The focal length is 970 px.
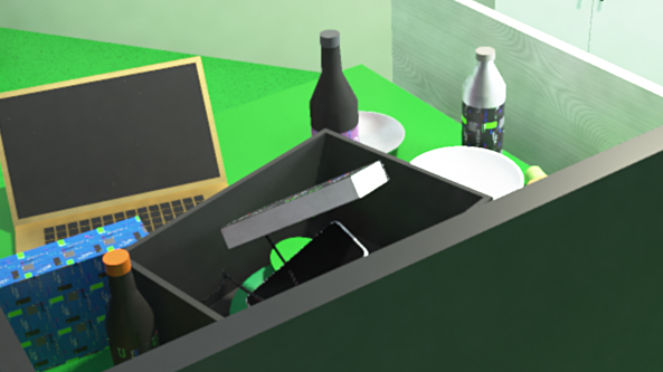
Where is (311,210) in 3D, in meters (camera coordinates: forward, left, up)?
(1.193, 0.025, -0.030)

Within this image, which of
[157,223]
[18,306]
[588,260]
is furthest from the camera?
[157,223]

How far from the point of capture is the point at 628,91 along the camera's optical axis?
5.006 feet

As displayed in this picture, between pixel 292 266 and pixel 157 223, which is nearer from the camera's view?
pixel 292 266

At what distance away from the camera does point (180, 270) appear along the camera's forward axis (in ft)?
4.321

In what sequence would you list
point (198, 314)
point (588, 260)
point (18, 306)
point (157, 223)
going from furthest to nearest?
point (157, 223) → point (18, 306) → point (198, 314) → point (588, 260)

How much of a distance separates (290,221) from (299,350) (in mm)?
712

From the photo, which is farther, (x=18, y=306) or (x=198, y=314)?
(x=18, y=306)

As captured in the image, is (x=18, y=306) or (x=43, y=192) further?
(x=43, y=192)

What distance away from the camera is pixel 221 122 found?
1845 mm

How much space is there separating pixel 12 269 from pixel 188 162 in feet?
1.505

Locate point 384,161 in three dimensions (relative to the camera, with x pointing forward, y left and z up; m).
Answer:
(1.394, -0.075, 0.035)

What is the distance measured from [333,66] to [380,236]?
0.266m

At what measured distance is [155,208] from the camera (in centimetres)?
158.8

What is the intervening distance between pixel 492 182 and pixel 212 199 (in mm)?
499

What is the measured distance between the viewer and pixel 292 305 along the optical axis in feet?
1.604

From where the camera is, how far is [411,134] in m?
1.769

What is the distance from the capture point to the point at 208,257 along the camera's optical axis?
1.351m

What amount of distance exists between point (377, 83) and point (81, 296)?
871 mm

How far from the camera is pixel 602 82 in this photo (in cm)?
156.9

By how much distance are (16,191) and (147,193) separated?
212mm

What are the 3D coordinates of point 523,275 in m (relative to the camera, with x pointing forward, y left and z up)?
(0.572, -0.112, -0.052)

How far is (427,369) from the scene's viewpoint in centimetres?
56.1
